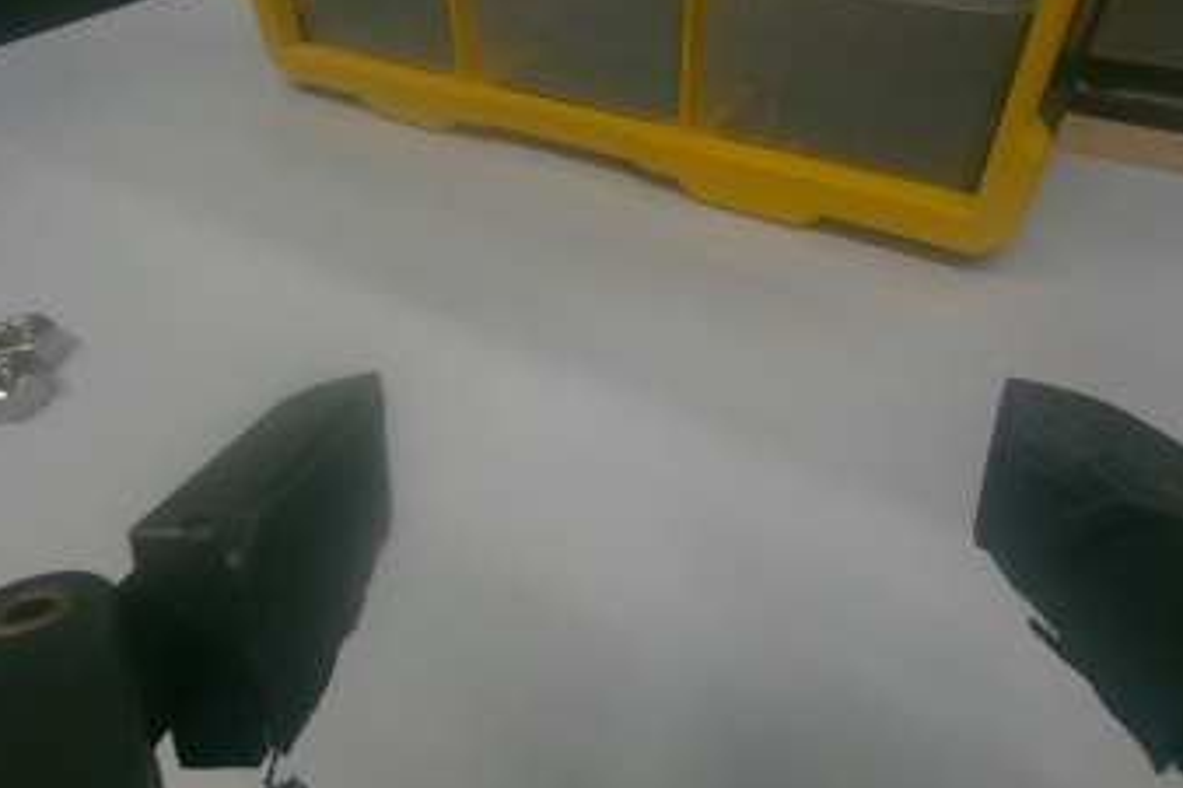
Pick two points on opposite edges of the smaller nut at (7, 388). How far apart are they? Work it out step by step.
Actual size ≈ 2.3 cm
Edges: (3, 356), (13, 422)
Apparent size = sqrt((13 - 3)^2 + (422 - 356)^2) = 67 px
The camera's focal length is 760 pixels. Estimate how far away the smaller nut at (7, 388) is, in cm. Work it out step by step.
Depth = focal length * actual size / apparent size = 760 * 2.3 / 67 = 26.1 cm
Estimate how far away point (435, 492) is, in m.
0.222
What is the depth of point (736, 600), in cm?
19.3
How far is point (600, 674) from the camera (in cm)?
18.0
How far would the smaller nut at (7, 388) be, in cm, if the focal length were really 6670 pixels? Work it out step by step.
Depth = focal length * actual size / apparent size = 6670 * 2.3 / 67 = 229.0 cm
